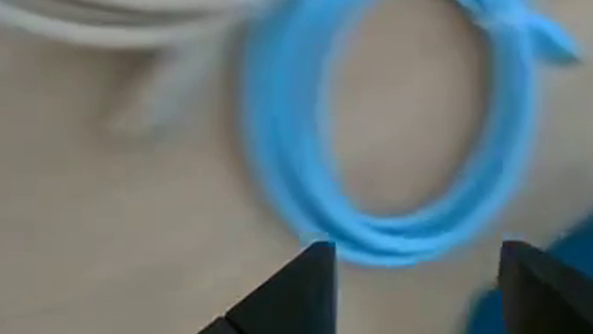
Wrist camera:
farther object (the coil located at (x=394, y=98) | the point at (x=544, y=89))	The point at (x=544, y=89)
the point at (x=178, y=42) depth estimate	0.195 meters
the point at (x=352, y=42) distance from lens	0.234 meters
